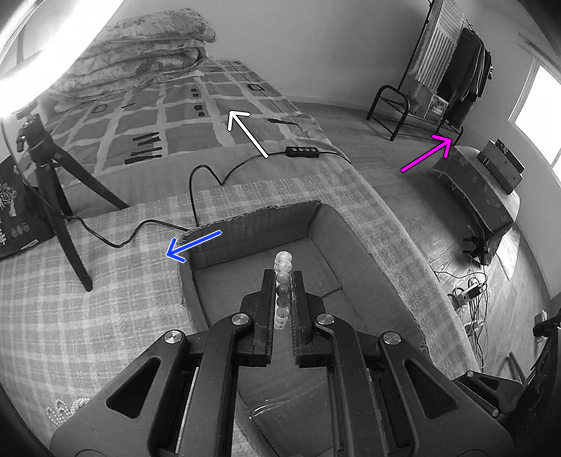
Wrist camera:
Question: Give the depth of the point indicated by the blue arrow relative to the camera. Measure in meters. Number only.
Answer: 0.228

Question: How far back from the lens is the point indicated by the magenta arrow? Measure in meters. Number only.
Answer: 2.122

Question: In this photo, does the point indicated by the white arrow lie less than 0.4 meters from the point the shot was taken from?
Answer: No

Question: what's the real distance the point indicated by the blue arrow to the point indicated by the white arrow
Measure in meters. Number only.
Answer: 0.436

